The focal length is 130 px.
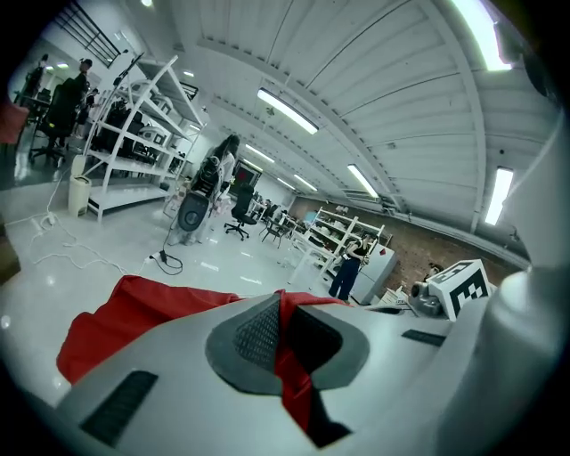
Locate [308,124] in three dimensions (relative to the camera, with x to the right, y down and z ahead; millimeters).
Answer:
(476, -1720, 1773)

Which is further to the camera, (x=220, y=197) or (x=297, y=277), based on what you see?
(x=297, y=277)

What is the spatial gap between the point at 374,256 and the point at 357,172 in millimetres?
1938

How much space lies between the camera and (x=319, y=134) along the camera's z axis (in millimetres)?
2404

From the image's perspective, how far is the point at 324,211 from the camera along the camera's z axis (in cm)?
464.2

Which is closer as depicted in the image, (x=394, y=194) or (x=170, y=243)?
(x=170, y=243)

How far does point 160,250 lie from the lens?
1161 mm

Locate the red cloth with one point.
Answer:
(289, 356)

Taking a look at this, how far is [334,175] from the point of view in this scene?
3.830 meters

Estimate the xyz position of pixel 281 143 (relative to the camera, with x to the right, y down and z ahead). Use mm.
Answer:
(85, -2371, 3216)

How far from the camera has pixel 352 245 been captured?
248.6 centimetres

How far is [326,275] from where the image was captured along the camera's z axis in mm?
3514

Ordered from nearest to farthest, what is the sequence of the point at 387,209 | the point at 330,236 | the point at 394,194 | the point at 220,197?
the point at 220,197
the point at 394,194
the point at 387,209
the point at 330,236

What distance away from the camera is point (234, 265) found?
1789mm

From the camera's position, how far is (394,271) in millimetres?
2615

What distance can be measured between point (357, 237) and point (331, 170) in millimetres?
2084

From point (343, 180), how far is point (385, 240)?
2.151 m

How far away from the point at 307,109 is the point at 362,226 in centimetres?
323.2
